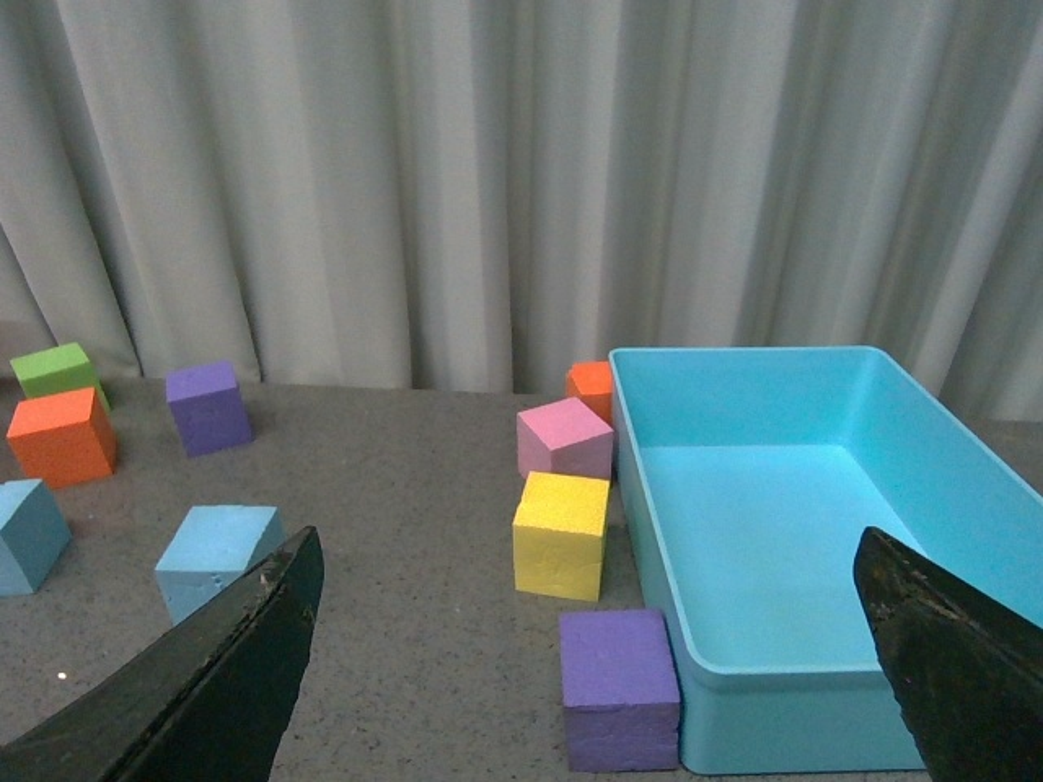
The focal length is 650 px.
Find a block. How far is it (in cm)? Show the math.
Pixel: (621, 696)
Edge pixels: (562, 694), (678, 688)
Size in the image = sqrt((678 - 562)^2 + (694 - 688)^2) = 116 px
Actual size ≈ 5.9 cm
Distance from the camera = focal length * actual size / size in the image = 650 * 5.9 / 116 = 33.1 cm
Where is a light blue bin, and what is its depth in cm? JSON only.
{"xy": [761, 455], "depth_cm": 60.3}
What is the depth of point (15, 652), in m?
0.416
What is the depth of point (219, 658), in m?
0.071
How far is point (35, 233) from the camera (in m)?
0.628
